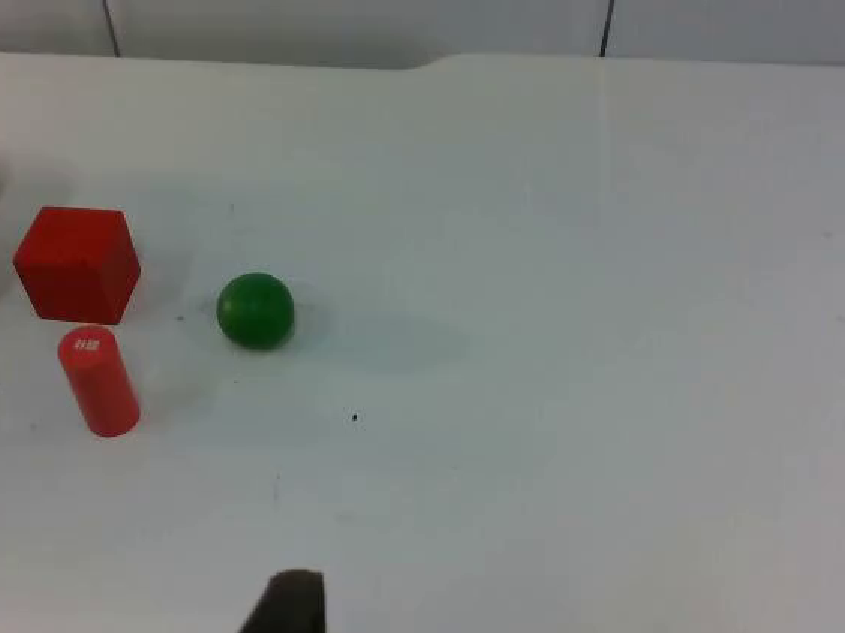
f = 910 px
the red cube @ (77, 265) width (real) (meters): 0.074
the green ball @ (253, 310) grasp width (meters): 0.042
